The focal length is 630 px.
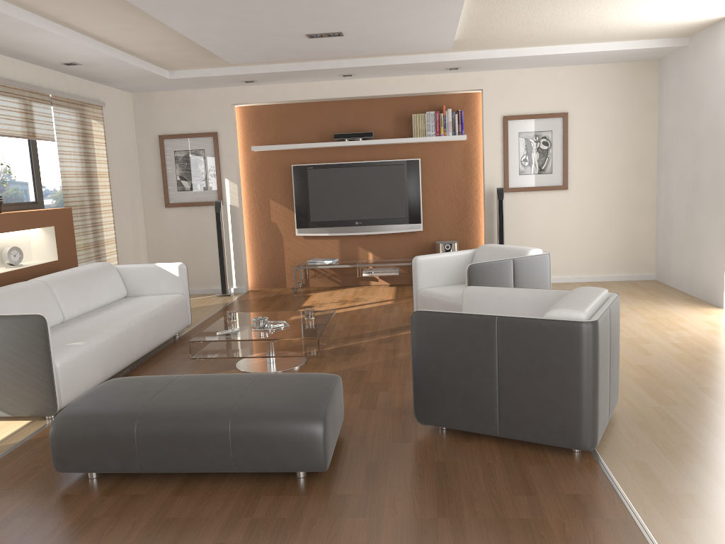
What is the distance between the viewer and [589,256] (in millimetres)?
7481

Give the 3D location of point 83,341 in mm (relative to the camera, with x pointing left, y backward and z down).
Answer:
(1810, -4078, 448)

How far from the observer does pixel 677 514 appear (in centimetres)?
242

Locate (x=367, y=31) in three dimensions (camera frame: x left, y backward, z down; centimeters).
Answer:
(-4, -506, -194)

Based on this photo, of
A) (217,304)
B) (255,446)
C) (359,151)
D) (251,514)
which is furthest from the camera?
(359,151)

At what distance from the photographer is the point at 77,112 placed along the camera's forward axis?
6.39 metres

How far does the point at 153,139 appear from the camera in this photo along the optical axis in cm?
773

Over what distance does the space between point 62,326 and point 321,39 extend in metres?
3.07

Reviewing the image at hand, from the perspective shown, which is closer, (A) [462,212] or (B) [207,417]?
(B) [207,417]

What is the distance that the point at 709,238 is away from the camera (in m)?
6.01

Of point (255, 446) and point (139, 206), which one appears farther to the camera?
point (139, 206)

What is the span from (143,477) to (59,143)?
4.24 m

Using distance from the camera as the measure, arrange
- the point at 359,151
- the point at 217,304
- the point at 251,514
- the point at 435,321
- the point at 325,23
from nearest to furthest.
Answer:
the point at 251,514
the point at 435,321
the point at 325,23
the point at 217,304
the point at 359,151

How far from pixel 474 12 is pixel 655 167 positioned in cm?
353

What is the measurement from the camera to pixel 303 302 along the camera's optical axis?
7046mm

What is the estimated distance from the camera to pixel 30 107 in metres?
5.60

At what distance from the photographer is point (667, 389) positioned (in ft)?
12.4

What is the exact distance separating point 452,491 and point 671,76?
589 cm

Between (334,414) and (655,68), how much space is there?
20.2ft

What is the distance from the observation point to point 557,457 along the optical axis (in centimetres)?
295

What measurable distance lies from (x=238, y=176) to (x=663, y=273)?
16.9 ft

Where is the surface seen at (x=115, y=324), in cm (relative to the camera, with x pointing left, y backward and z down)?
(179, -455, 38)
